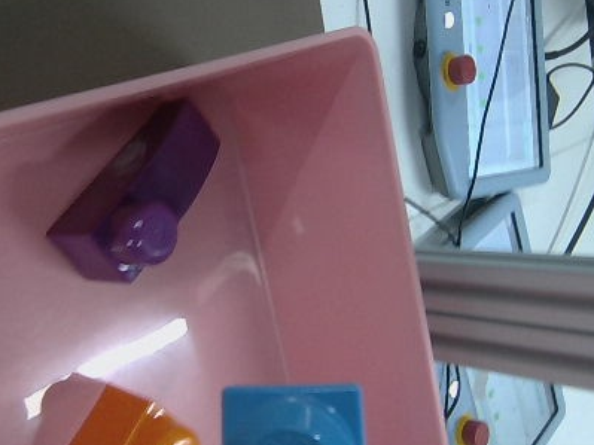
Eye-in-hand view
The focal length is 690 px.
Identify the one closer to the camera: pixel <587, 143> or pixel <2, 378>. Answer: Pixel <2, 378>
Identify the one closer to the camera: pixel <231, 171> or pixel <32, 354>. Answer: Pixel <32, 354>
Identify the one closer to the camera: pixel <384, 262> or pixel <433, 209>. Answer: Pixel <384, 262>
Tell me the distance between the camera and pixel <560, 130>. In centimetres, please. Answer: 95.4 cm
Length of the straight line joining pixel <433, 209> and pixel <587, 143> in centimetres? Answer: 40.1 cm
